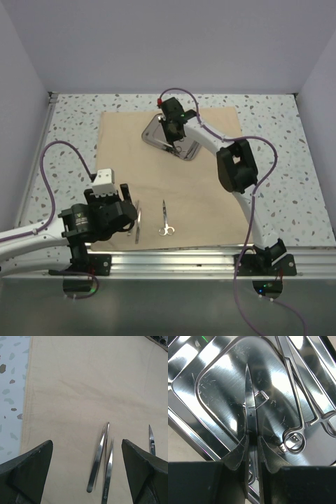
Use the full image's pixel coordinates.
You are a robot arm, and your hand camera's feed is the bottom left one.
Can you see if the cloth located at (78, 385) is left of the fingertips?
Yes.

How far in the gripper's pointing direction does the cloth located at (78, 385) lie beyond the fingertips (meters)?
About 0.170m.

